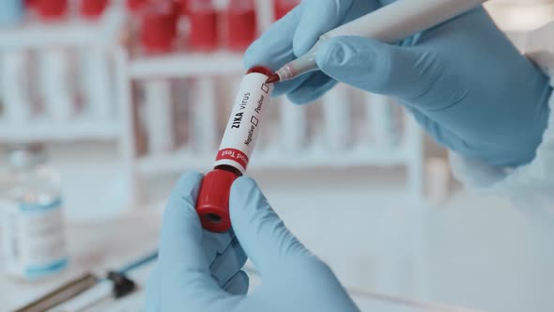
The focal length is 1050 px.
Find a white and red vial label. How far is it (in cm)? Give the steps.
Position in the image: (245, 121)
Edge pixels: (231, 165), (261, 73)
Size in the image = √((261 − 231)² + (165 − 73)²) = 97 px
Real size ≈ 4.4 cm
Depth = focal length × real size ÷ size in the image = 1050 × 4.4 ÷ 97 = 47.6 cm
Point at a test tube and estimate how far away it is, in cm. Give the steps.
Position in the image: (234, 149)
Edge pixels: (206, 228), (264, 69)
Size in the image = √((264 − 206)² + (228 − 69)²) = 169 px
Real size ≈ 7.7 cm
Depth = focal length × real size ÷ size in the image = 1050 × 7.7 ÷ 169 = 47.8 cm
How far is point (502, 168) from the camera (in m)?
0.592
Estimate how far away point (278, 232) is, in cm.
45.0
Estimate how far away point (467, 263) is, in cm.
67.6
